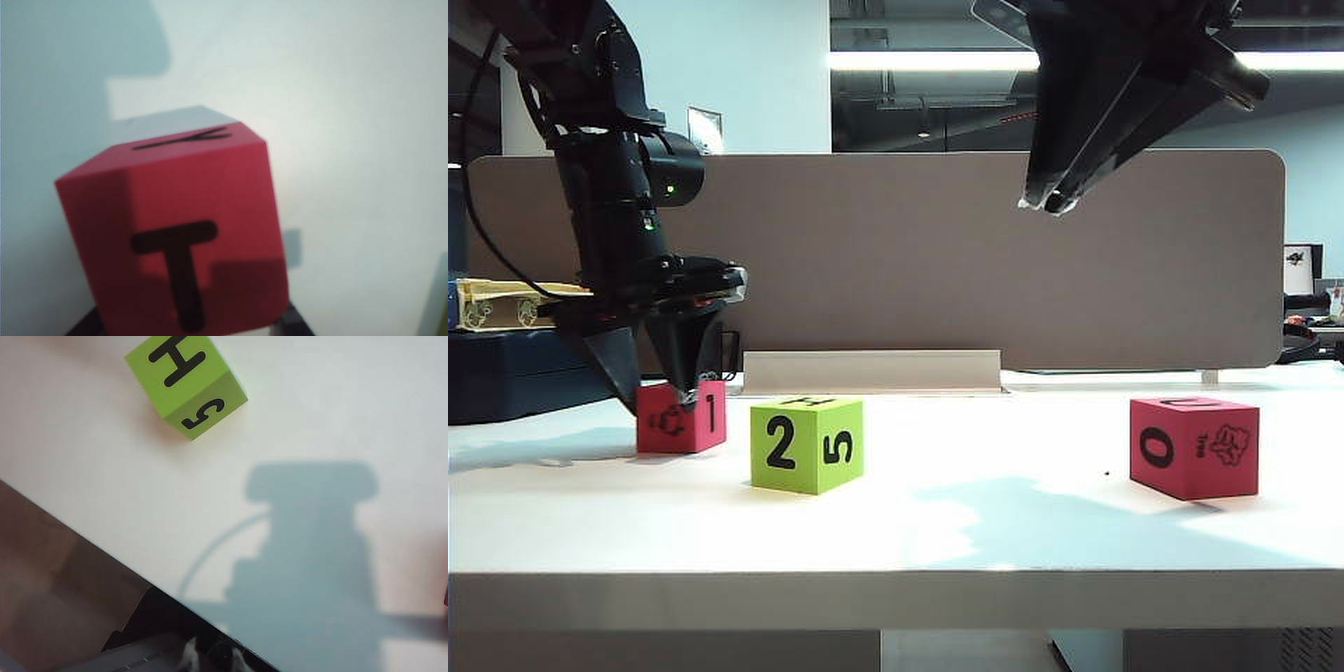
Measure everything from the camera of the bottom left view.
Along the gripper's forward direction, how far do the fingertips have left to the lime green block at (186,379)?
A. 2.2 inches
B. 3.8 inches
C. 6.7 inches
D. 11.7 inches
C
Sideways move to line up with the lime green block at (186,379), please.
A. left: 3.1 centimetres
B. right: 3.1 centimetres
A
